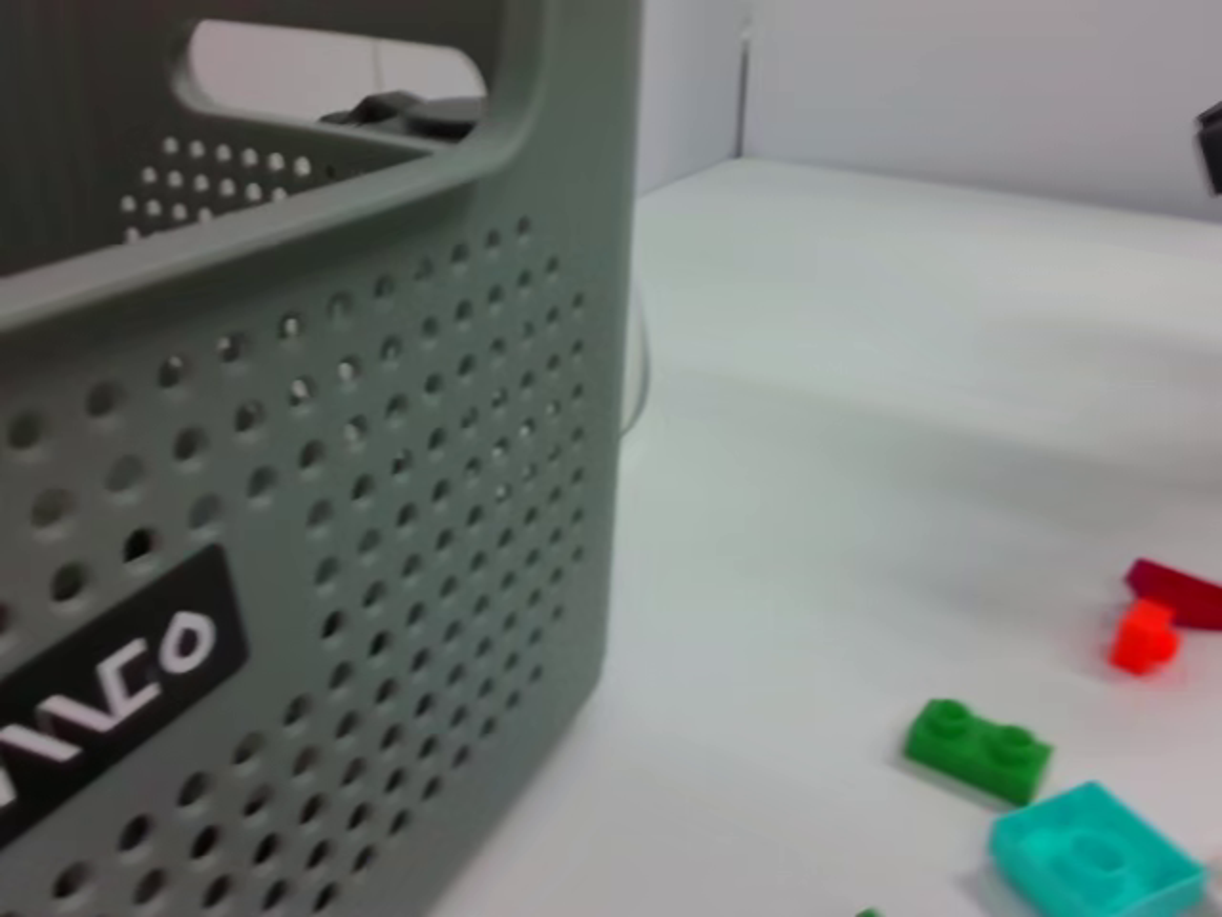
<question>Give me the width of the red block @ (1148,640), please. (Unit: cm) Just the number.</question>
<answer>1.6</answer>
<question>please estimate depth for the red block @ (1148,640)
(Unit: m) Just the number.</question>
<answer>0.322</answer>
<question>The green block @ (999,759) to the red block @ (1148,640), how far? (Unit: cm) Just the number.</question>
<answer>7.3</answer>
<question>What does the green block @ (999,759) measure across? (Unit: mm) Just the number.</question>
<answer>17</answer>
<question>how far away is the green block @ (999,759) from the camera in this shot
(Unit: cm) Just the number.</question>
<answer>28.0</answer>
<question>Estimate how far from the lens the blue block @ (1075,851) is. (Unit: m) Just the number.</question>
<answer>0.253</answer>
